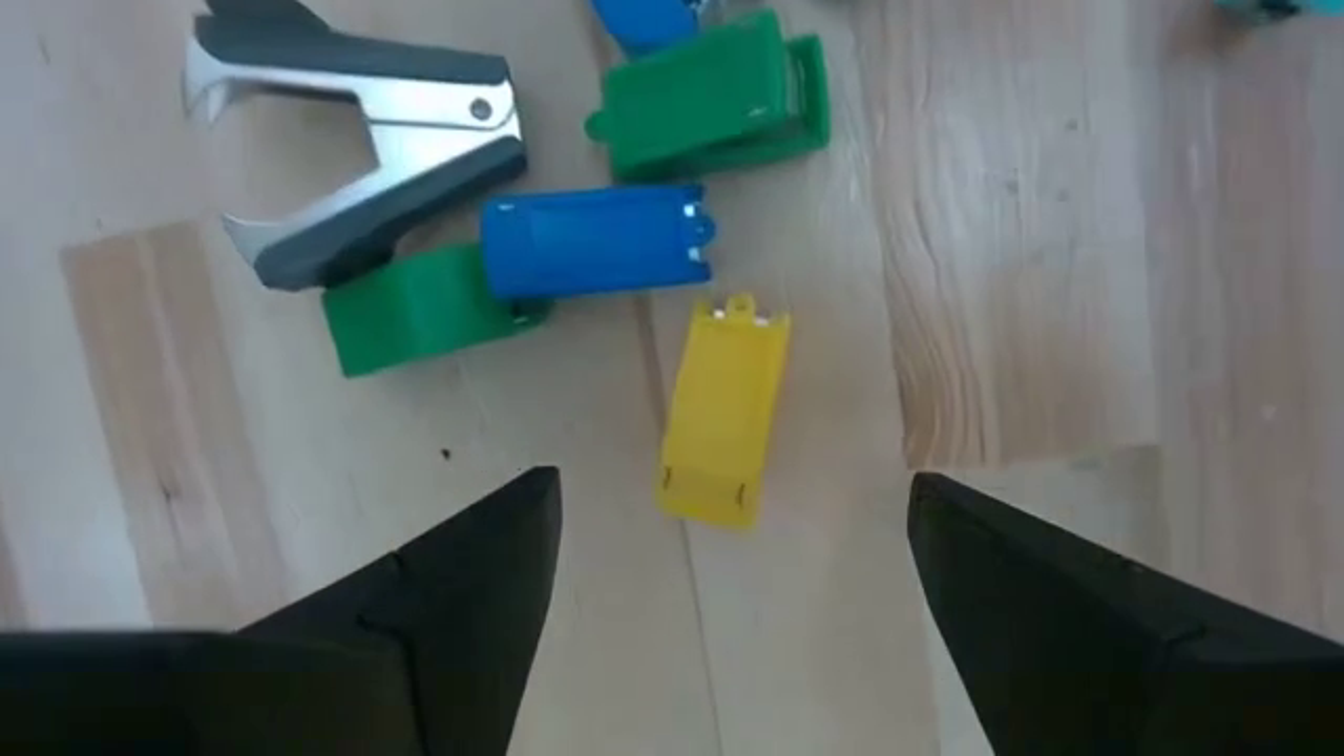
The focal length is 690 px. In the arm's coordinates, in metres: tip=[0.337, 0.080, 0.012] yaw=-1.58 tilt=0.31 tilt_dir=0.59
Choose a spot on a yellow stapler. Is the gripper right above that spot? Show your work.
Yellow stapler: at (723, 410)
Where the gripper would land: (742, 490)
Gap right in the image ≈ -0.004 m
Gap up in the image ≈ 0.013 m
Image right, in the arm's axes = (cos(yaw), sin(yaw)) = (cos(-1.58), sin(-1.58)) = (-0.009, -1.000)
Image up, in the arm's axes = (-sin(yaw), cos(yaw)) = (1.000, -0.009)
Move = gap right × image right + gap up × image up = -0.004 × (-0.009, -1.000) + 0.013 × (1.000, -0.009) = (0.013, 0.004) m
New position = tip + move = (0.337, 0.080) + (0.013, 0.004) = (0.350, 0.084) m
Length of the move = √(0.013² + 0.004²) = 0.014 m
Lined up (within 0.02 m)? 0.014 < 0.02, so yes
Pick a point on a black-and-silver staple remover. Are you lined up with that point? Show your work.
Black-and-silver staple remover: at (444, 152)
Where the gripper would land: (742, 490)
Gap right in the image ≈ -0.055 m
Gap up in the image ≈ 0.058 m
Image right, in the arm's axes = (cos(yaw), sin(yaw)) = (cos(-1.58), sin(-1.58)) = (-0.009, -1.000)
Image up, in the arm's axes = (-sin(yaw), cos(yaw)) = (1.000, -0.009)
Move = gap right × image right + gap up × image up = -0.055 × (-0.009, -1.000) + 0.058 × (1.000, -0.009) = (0.058, 0.054) m
New position = tip + move = (0.337, 0.080) + (0.058, 0.054) = (0.395, 0.134) m
Length of the move = √(0.058² + 0.054²) = 0.079 m
Lined up (within 0.02 m)? 0.079 ≥ 0.02, so no
